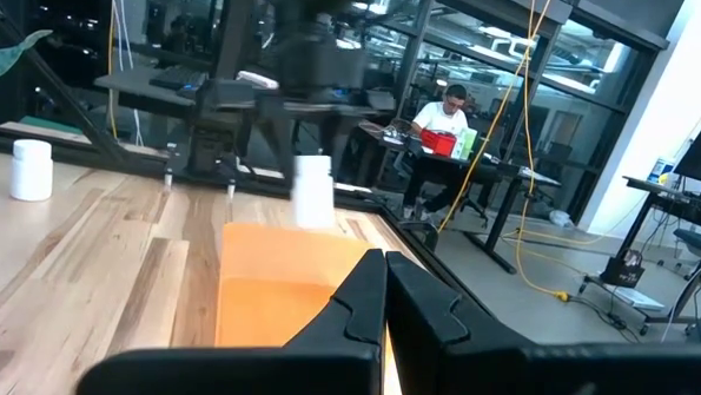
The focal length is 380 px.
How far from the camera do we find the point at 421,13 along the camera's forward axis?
3433 mm

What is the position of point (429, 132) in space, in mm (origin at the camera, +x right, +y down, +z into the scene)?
(545, -447, 2636)

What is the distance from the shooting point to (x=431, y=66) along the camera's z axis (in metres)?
3.60

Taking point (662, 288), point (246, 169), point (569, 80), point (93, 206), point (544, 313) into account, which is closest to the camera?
point (93, 206)

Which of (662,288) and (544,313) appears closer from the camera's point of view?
(544,313)

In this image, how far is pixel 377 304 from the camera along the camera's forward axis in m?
0.07

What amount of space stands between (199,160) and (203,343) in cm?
42.6

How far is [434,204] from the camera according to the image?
133.57 inches

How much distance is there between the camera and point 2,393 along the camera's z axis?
0.25m

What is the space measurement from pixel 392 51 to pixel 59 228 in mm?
3443

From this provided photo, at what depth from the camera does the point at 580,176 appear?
4.41 meters

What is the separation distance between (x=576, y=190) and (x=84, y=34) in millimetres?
5111

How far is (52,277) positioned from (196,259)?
140 millimetres

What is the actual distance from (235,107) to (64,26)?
3.55 m

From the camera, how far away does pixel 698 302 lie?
2.89 m

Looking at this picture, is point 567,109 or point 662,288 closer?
point 662,288

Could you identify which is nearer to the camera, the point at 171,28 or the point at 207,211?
the point at 207,211

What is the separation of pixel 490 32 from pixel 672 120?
2.33 metres

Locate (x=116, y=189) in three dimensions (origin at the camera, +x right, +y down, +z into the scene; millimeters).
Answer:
(-363, -13, 590)

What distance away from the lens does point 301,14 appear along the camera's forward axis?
0.35m

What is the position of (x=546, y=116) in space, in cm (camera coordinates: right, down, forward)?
(213.8, -88.9, 414.7)

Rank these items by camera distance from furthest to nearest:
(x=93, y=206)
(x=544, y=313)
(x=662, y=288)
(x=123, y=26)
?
(x=662, y=288), (x=123, y=26), (x=544, y=313), (x=93, y=206)

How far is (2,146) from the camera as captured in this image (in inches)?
23.77
